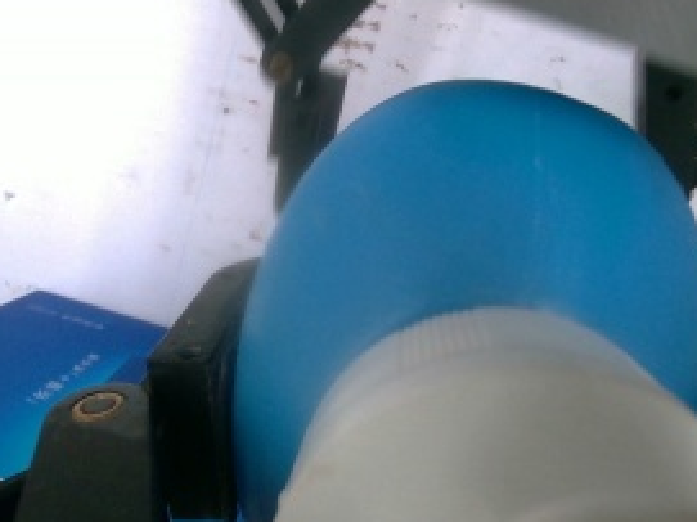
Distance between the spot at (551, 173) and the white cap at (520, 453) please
4.7 cm
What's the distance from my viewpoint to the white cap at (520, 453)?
5.0 cm
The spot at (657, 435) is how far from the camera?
5.2 cm
